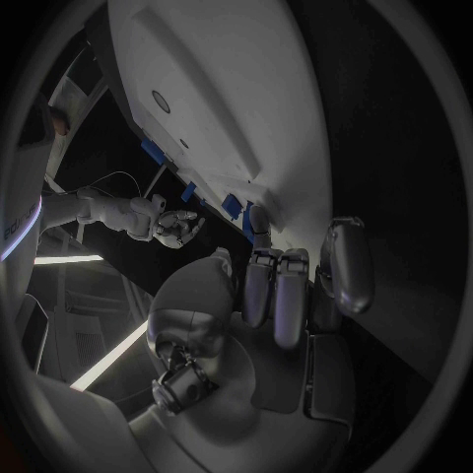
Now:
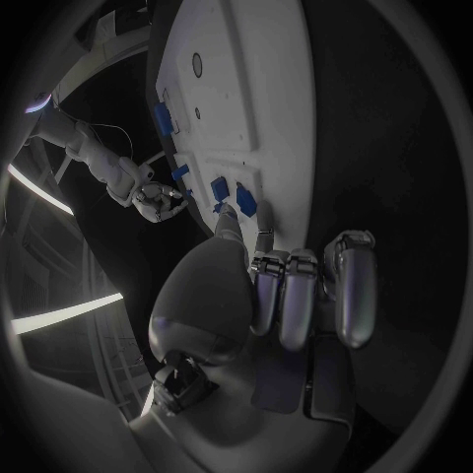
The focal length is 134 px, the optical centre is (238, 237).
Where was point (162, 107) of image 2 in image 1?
[148, 142]
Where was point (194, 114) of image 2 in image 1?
[181, 144]
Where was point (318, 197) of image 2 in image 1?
[338, 211]
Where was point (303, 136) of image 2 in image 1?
[311, 161]
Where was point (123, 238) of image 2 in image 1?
[156, 257]
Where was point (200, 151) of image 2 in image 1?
[200, 168]
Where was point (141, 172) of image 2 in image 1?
[154, 206]
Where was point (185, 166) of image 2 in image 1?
[191, 183]
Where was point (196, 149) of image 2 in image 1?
[196, 167]
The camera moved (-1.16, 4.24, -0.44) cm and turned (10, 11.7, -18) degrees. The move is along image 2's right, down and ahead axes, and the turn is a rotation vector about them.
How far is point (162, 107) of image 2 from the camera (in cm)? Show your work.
In image 1: (148, 142)
Lens distortion: too large to triangulate
Depth ≈ 20.6 cm
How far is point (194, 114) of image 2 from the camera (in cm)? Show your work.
In image 1: (181, 144)
Lens distortion: too large to triangulate
Depth ≈ 14.6 cm
